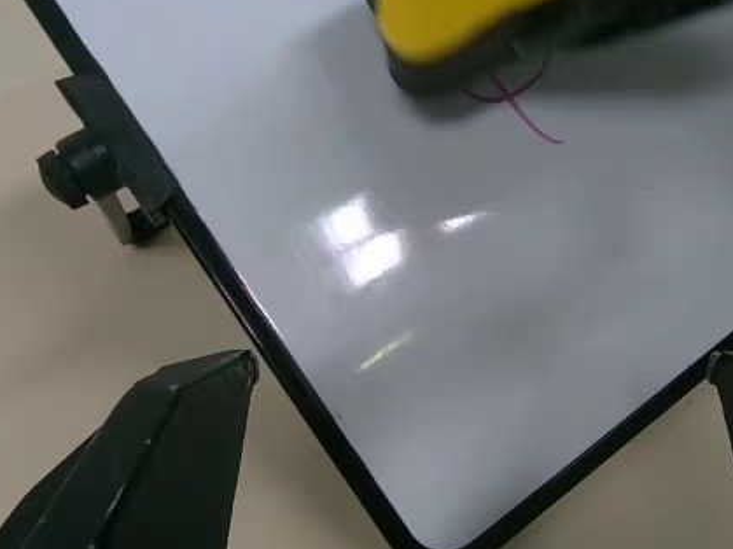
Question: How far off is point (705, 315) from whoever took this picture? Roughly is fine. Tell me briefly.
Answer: I'd estimate 16 cm.

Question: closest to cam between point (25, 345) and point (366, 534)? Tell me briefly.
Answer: Point (366, 534) is closest.

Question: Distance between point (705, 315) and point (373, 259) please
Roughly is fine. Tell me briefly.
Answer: Looks like 8 cm.

